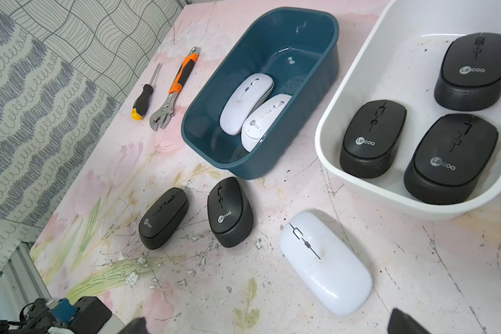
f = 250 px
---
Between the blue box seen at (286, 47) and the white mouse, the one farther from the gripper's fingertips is the blue box.
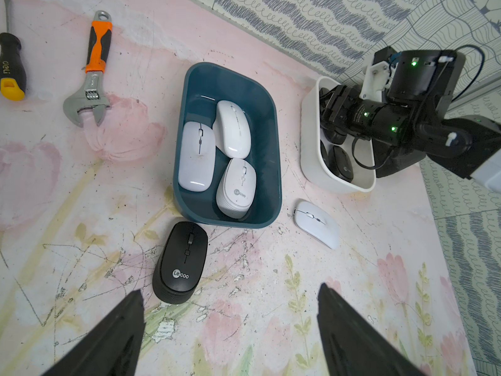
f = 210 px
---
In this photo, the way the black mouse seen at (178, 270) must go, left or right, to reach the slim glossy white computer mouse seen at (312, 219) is right.
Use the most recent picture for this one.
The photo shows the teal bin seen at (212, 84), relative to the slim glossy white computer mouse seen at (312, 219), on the left.
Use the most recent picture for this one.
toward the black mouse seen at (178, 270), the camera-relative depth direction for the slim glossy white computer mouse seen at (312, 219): closer
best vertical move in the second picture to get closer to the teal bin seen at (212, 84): up
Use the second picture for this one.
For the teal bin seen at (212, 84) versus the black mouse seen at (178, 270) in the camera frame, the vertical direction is up.
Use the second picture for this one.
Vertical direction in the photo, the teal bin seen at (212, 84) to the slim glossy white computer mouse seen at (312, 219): down.
